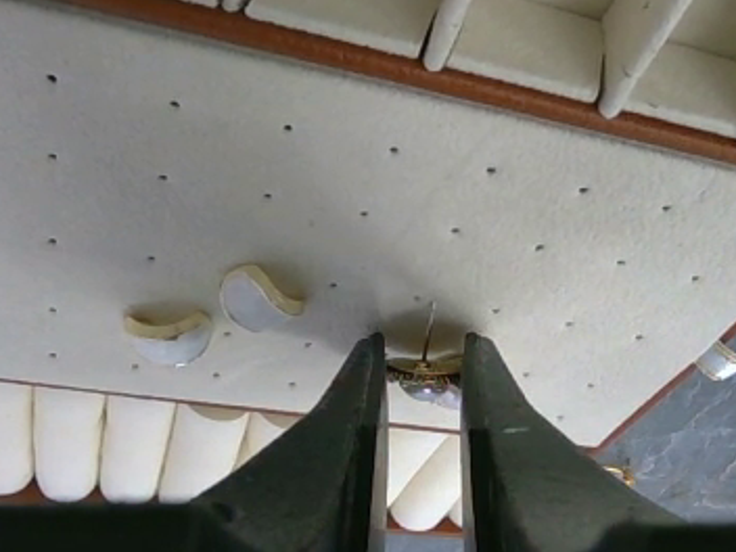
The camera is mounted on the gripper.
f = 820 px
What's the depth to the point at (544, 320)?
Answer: roughly 14.6 cm
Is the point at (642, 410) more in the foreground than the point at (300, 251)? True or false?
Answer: false
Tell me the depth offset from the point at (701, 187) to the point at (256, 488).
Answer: roughly -3.6 cm
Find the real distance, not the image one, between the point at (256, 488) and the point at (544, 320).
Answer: roughly 7.8 cm
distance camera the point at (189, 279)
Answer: roughly 13.5 cm
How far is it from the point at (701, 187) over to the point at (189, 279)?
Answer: roughly 8.1 cm
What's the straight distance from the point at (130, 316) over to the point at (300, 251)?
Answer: roughly 3.4 cm
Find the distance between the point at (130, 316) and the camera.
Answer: roughly 14.2 cm
